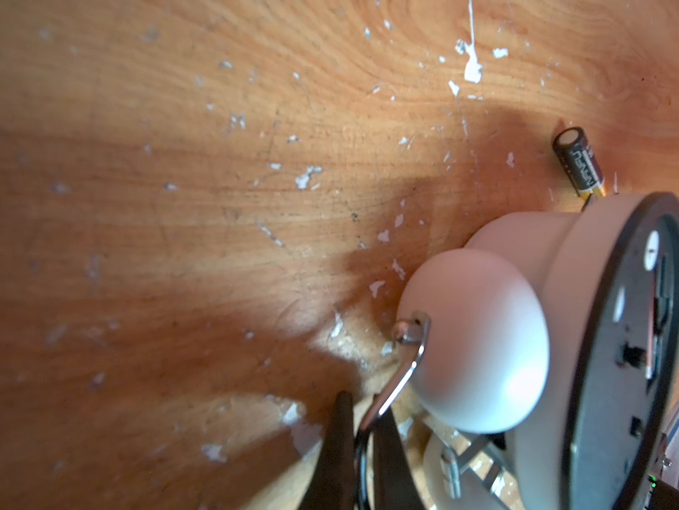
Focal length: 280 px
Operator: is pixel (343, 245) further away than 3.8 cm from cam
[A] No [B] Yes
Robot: B
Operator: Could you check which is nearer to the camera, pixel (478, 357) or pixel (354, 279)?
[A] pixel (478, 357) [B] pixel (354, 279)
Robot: A
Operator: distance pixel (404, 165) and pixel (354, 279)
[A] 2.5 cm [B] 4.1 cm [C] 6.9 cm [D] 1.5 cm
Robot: B
